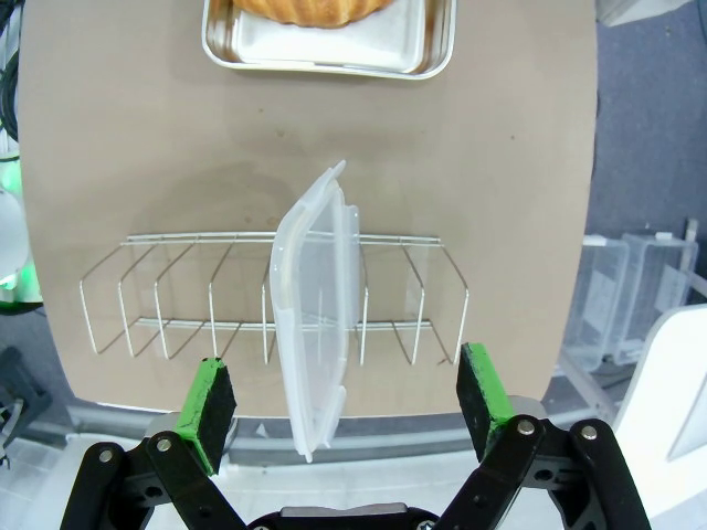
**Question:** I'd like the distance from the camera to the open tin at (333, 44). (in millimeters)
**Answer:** 308 mm

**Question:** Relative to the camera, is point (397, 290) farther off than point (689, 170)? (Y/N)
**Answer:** N

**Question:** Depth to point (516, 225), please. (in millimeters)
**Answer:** 367 mm

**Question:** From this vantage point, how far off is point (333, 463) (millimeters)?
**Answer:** 1622 mm

